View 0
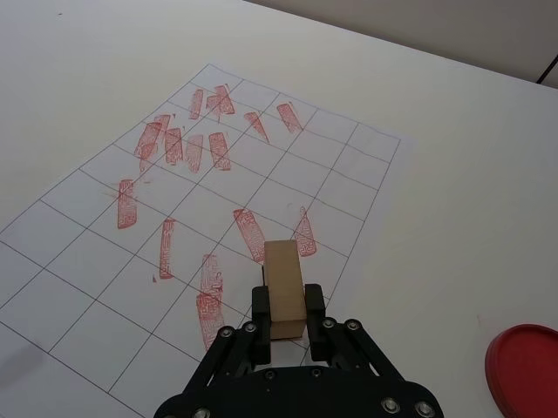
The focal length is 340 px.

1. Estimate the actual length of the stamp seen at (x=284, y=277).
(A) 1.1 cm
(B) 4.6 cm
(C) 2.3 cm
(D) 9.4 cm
(B) 4.6 cm
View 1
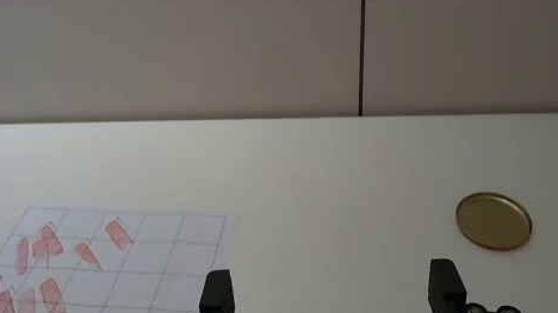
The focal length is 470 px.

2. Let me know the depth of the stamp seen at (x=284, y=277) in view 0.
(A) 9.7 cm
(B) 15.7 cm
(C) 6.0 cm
(B) 15.7 cm
